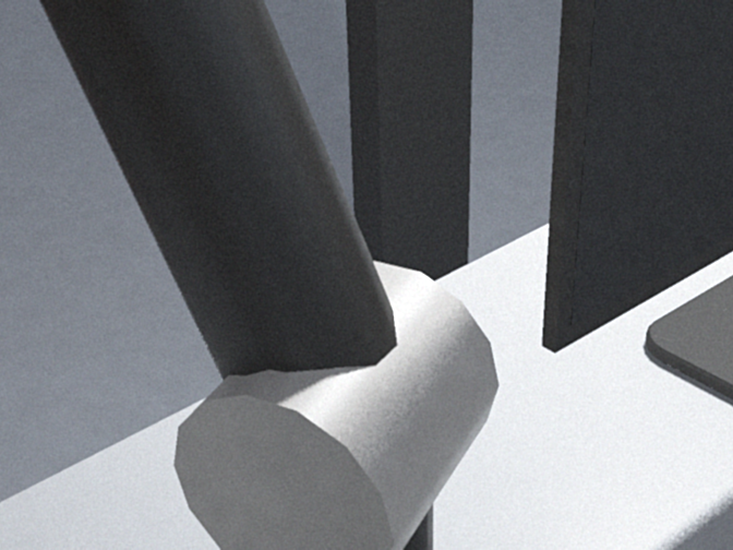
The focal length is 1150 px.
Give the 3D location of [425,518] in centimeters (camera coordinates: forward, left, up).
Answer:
(40.7, -2.1, -8.6)

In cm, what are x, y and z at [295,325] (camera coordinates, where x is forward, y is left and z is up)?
(35.7, 2.2, -1.6)

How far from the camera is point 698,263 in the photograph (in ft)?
1.807

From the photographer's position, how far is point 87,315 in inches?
99.38

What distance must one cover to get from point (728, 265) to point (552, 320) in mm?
349

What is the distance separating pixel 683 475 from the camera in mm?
613

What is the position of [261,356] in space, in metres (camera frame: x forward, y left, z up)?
(0.361, 0.033, -0.026)

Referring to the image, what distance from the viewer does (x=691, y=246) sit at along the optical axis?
0.539 metres

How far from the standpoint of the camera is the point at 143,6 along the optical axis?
32.3 cm

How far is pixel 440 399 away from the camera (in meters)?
0.381

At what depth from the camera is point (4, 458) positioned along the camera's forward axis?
211.3cm

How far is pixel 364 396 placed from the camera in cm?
35.9

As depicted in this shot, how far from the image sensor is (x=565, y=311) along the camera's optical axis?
1.613ft

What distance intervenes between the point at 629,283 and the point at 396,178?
1613 mm
